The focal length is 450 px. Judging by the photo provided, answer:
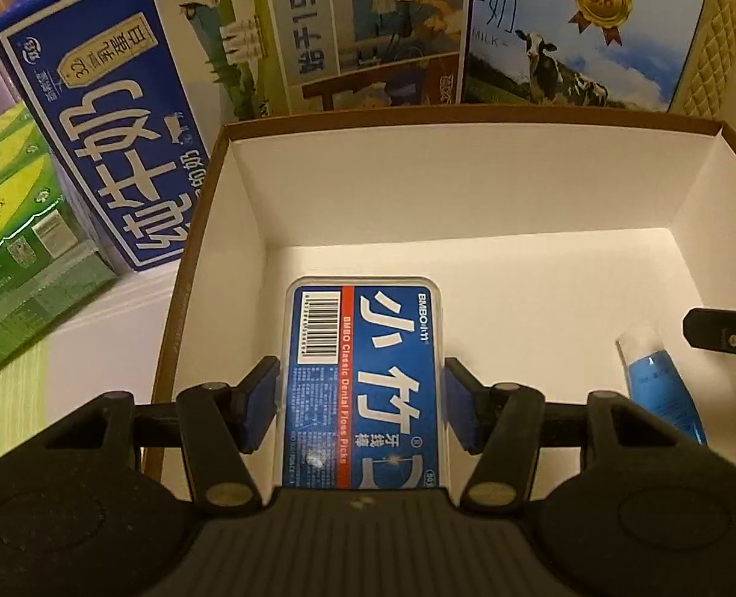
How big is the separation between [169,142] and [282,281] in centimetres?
12.4

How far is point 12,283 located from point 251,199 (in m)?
0.187

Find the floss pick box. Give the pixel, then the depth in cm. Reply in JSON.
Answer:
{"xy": [363, 380], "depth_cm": 13.7}

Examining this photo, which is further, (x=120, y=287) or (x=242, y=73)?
(x=120, y=287)

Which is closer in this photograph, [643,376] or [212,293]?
[212,293]

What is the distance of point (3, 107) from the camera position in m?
0.861

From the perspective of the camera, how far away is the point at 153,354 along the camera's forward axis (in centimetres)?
28.9

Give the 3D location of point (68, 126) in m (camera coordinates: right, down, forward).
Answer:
(-0.175, -0.096, 0.206)

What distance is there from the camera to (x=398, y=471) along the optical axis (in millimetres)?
125

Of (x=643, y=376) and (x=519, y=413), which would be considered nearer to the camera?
(x=519, y=413)

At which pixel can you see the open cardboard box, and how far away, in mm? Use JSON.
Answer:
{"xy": [493, 187], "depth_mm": 282}

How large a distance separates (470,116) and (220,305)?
0.562 feet

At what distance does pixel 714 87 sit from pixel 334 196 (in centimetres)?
69.2

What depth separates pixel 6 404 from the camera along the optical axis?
0.865 feet

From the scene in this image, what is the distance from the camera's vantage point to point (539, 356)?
0.274m

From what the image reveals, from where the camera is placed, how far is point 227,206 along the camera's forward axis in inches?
9.41

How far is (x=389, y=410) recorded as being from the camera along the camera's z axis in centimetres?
13.3

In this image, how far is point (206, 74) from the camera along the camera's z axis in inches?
8.61

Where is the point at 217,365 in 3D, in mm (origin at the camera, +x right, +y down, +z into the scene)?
(-73, 34, 211)
